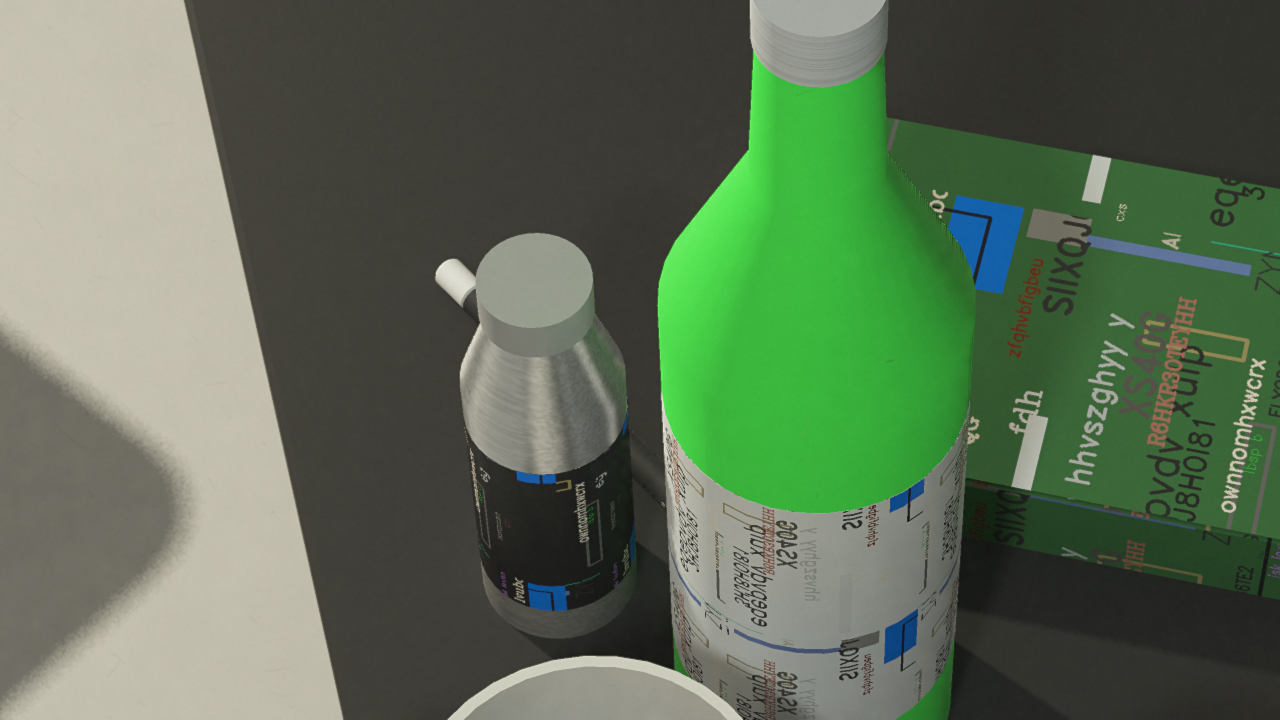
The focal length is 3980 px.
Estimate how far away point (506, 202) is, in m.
1.204
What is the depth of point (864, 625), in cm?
100.3
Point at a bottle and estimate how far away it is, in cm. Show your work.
Position in the image: (548, 442)
Edges: (466, 441), (628, 430)
Apparent span = sqrt((628 - 466)^2 + (441 - 430)^2) = 162 px
Actual span ≈ 4.3 cm
Depth = focal length * actual span / apparent span = 3980 * 4.3 / 162 = 105.6 cm
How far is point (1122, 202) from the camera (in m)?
1.160
